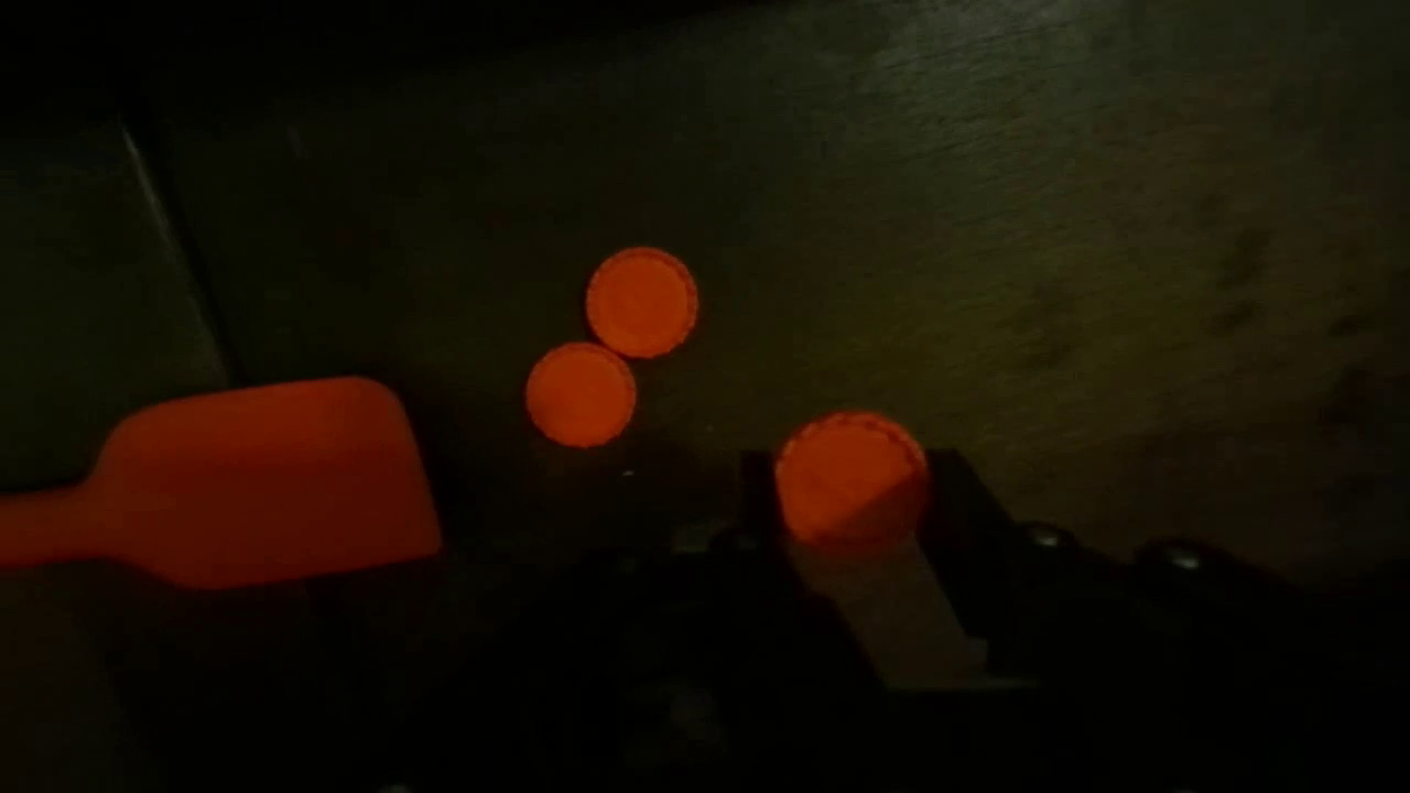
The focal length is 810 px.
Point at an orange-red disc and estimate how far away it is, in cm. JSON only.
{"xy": [579, 392], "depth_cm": 23.4}
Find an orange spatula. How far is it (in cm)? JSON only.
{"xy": [257, 482], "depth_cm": 22.5}
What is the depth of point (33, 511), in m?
0.220
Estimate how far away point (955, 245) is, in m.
0.238
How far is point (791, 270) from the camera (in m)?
0.235
